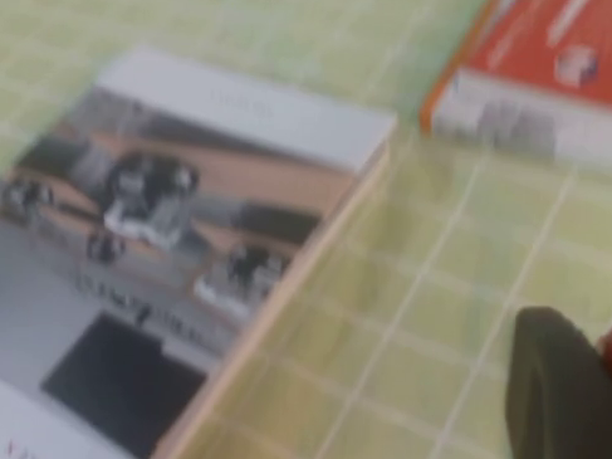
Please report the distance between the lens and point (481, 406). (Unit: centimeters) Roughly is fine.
35 cm
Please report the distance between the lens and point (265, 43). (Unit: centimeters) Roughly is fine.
55 cm
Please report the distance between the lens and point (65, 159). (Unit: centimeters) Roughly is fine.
48 cm
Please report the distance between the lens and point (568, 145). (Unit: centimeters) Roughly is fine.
42 cm
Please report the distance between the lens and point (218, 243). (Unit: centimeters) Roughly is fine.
41 cm
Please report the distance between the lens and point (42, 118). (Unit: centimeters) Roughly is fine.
55 cm
